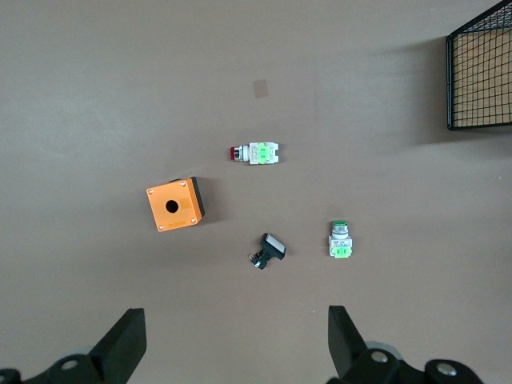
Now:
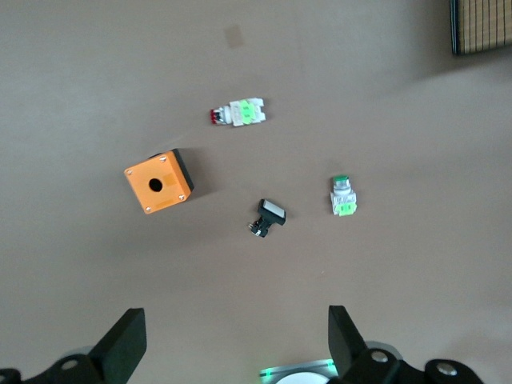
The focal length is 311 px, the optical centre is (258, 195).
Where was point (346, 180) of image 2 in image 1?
[345, 226]
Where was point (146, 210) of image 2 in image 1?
[159, 228]
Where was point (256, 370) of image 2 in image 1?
out of view
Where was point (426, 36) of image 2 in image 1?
[425, 109]
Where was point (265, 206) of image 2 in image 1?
[267, 240]
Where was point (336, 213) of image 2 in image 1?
[332, 255]
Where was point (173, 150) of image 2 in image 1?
[191, 178]
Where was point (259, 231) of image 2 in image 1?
[259, 263]
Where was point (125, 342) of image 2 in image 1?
on the gripper
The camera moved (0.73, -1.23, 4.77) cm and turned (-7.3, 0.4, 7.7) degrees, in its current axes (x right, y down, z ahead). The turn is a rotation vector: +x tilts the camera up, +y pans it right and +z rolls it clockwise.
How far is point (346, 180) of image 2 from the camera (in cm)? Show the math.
Same point in image 1: (345, 226)
Lens distortion: small
With the camera's turn undone = (345, 226) rotated by (7.3, -0.4, -7.7) degrees = (343, 175)
Parallax in y = 175 - 180 = -5 px, too small to triangulate
Depth ≈ 50.8 cm
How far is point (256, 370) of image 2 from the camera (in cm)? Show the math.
Same point in image 1: out of view, so can't triangulate
Depth ≈ 65.8 cm
